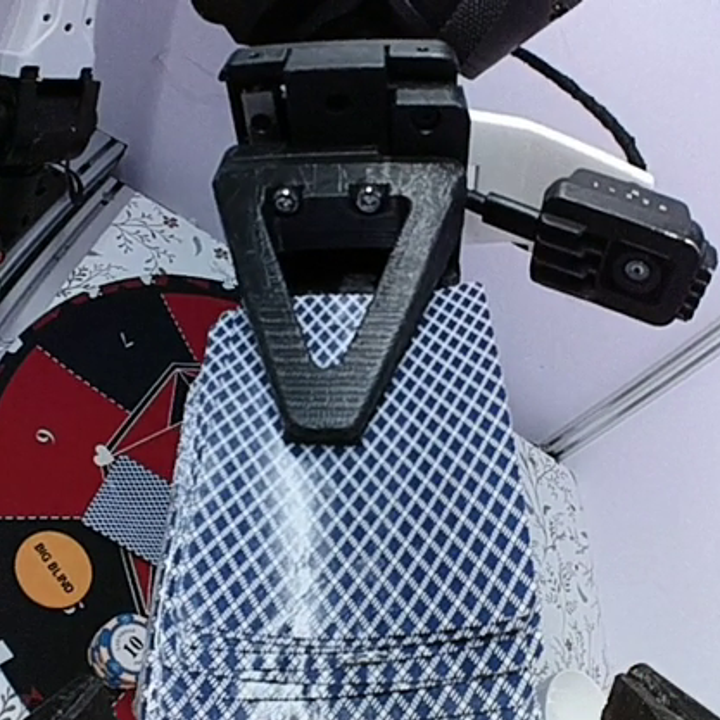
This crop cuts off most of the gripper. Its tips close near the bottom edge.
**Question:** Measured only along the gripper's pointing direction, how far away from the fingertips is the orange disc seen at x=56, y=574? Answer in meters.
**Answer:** 0.178 meters

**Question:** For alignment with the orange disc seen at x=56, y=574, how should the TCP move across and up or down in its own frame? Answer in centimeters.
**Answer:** Left: 17.8 centimeters, then down: 13.2 centimeters

